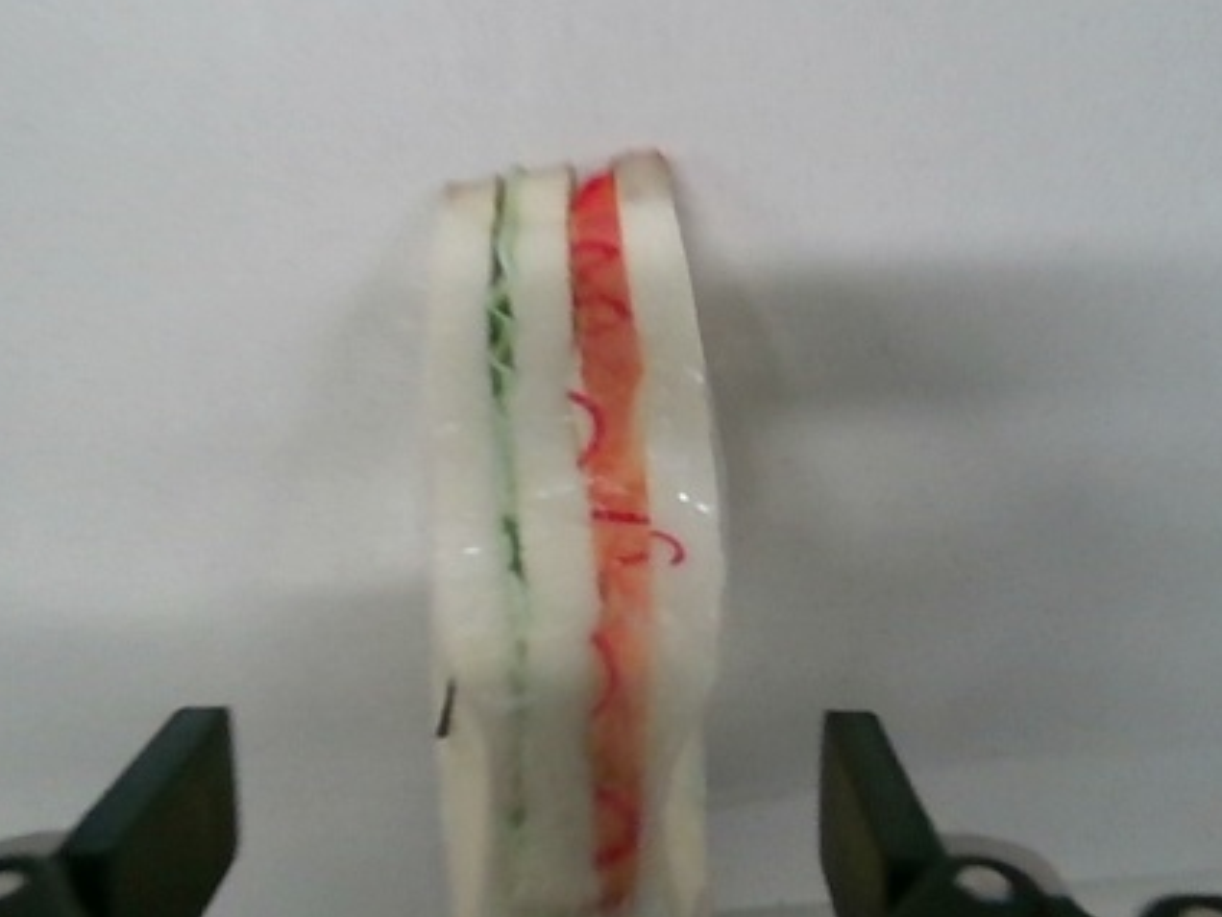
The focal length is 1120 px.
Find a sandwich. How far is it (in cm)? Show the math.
Position in the image: (569, 595)
Endpoints: (429, 608), (720, 602)
Apparent span = sqrt((720 - 429)**2 + (608 - 602)**2) = 291 px
Physical span ~ 4.5 cm
Distance = focal length * physical span / apparent span = 1120 * 4.5 / 291 = 17.3 cm
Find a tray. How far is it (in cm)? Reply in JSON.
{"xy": [1073, 108], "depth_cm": 22.8}
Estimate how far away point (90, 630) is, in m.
0.254
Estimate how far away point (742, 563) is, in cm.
25.2
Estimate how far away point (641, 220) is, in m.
0.217
